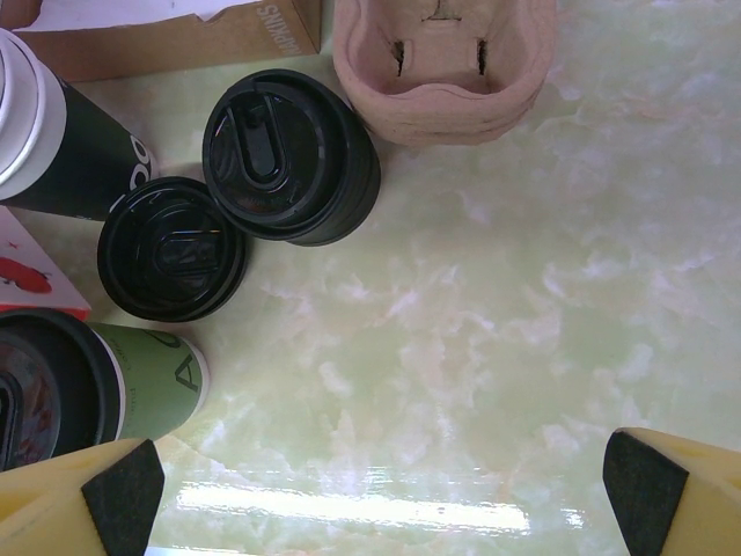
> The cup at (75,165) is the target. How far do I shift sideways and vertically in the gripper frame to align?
left by 16.3 centimetres and up by 2.7 centimetres
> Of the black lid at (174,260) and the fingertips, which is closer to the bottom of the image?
the fingertips
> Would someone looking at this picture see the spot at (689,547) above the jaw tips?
no
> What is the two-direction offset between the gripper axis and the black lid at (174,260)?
left by 13.0 centimetres and down by 3.8 centimetres
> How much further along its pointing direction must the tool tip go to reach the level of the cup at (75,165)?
roughly 17.6 centimetres
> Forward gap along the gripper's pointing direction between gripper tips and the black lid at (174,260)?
roughly 19.8 centimetres
